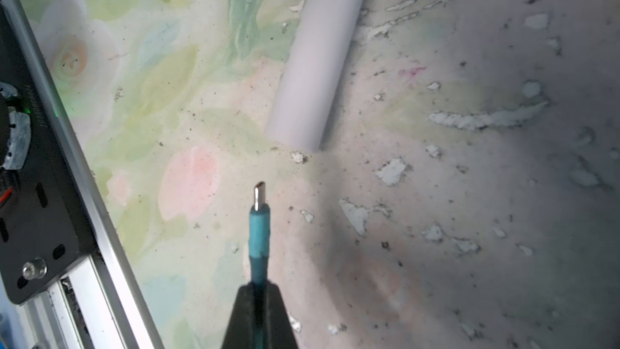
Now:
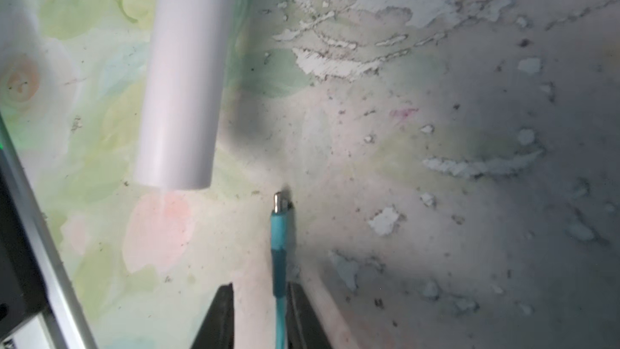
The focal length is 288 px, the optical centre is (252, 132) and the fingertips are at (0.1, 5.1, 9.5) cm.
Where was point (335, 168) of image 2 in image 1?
[346, 125]
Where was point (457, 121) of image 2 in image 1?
[463, 77]
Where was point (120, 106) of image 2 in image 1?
[155, 77]
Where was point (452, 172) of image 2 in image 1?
[457, 125]
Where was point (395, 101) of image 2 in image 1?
[403, 61]
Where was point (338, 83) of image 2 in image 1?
[350, 47]
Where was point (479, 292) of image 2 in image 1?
[481, 235]
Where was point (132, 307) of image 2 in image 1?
[167, 250]
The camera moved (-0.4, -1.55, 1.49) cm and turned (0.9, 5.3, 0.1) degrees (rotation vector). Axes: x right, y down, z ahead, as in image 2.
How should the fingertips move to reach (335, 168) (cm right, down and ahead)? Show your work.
Same point in image 1: (346, 125)
Lens distortion: small
With the camera's turn undone = (346, 125) rotated by (-0.9, -5.3, -0.1) degrees = (317, 130)
Parallax in y = 130 − 168 = -38 px
Pixels from centre = 130 − 132 = -2 px
Depth = (focal length × move down − pixels from centre × move ahead) / parallax = (288 × (-1.55) − (-2) × 1.49) / (-38) = (-446.4 − (-2.98)) / (-38) = -443.42 / (-38) = 11.7 cm
Right of the camera = (x − centre x) × depth / focal length = (335 − 252) × 11.7 / 288 = 3.4 cm
Down from the camera = (y − centre y) × depth / focal length = (168 − 132) × 11.7 / 288 = 1.5 cm
From the fingertips = (right, down, depth) − fingertips = (3.4, 1.5, 11.7) − (0.1, 5.1, 9.5) = (3.3, -3.6, 2.2) cm
Between the fingers? no
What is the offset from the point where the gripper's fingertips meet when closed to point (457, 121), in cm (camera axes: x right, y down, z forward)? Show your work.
Same point in image 1: (463, 77)
Lens distortion: small, but non-square pixels can throw off triangulation
Estimated depth ≈ 11.4 cm
Right of the camera = (x − centre x) × depth / focal length = (457 − 252) × 11.4 / 288 = 8.1 cm
Down from the camera = (y − centre y) × depth / focal length = (121 − 132) × 11.4 / 288 = -0.4 cm
From the fingertips = (right, down, depth) − fingertips = (8.1, -0.4, 11.4) − (0.1, 5.1, 9.5) = (8.0, -5.5, 1.9) cm
Between the fingers? no
